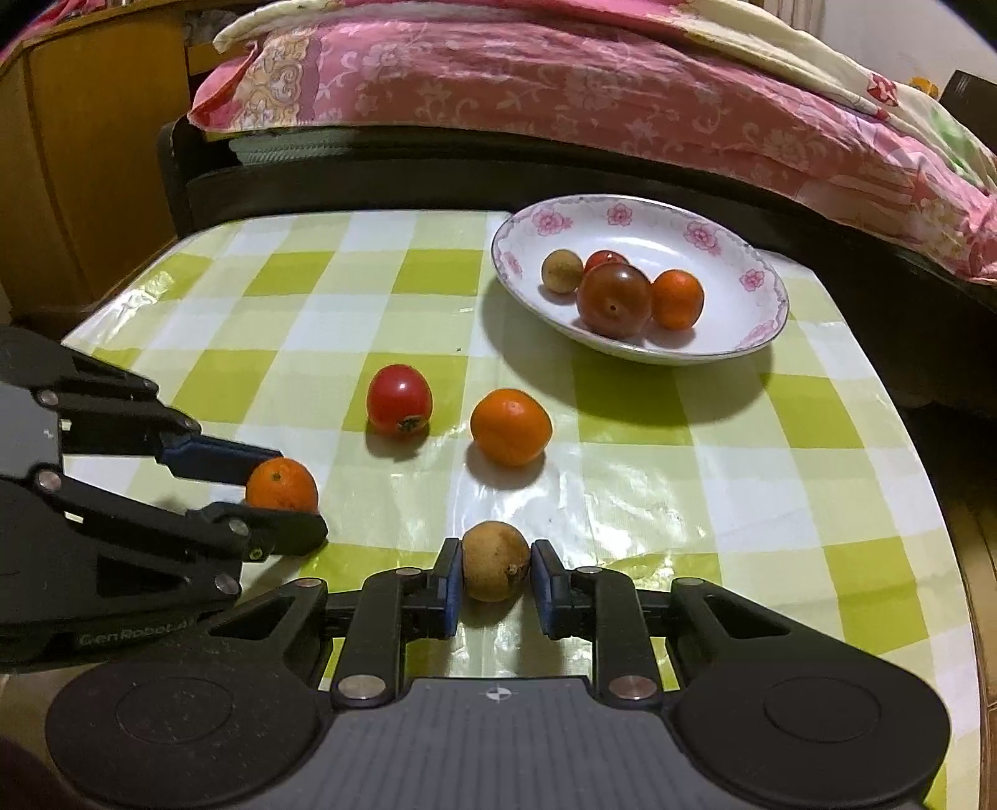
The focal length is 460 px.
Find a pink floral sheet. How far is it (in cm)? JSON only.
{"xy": [559, 80], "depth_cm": 26.5}
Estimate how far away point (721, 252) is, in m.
0.280
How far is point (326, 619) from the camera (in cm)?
8.4
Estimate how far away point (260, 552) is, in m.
0.136
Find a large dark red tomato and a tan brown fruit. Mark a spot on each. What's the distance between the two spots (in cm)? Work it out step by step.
Large dark red tomato: pixel (614, 293), depth ≈ 21.7 cm
Tan brown fruit: pixel (496, 552), depth ≈ 13.1 cm
Offset in the image plane ≈ 12.0 cm
Depth offset = 21.7 − 13.1 = 8.6 cm
Straight-line distance = √(offset in the image plane² + depth offset²) = √(12.0² + 8.6²) = 14.8 cm
